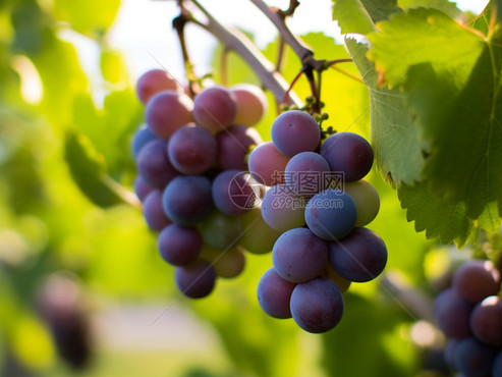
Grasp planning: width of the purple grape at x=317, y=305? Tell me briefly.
1.9 cm
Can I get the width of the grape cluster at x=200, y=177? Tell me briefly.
About 4.8 cm, judging by the image.
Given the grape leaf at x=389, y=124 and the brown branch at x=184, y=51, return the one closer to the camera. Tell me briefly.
The grape leaf is closer to the camera.
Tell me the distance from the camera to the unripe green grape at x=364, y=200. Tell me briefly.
Estimated at 24.6 cm.
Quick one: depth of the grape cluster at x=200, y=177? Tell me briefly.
29.5 cm or so.
